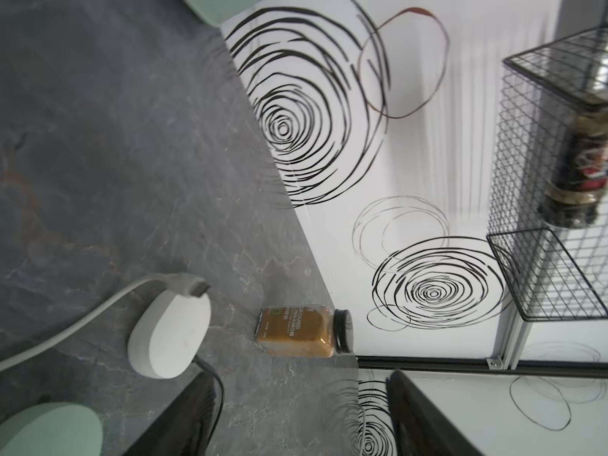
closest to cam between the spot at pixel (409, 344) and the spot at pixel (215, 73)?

spot at pixel (215, 73)

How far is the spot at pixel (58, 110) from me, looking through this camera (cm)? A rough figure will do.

14

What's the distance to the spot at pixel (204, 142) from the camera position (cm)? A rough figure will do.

25

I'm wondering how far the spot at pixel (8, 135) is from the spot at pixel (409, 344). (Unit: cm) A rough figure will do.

88

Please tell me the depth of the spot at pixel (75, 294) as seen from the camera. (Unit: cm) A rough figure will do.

14

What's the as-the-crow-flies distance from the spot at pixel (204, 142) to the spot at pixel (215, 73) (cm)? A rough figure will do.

9

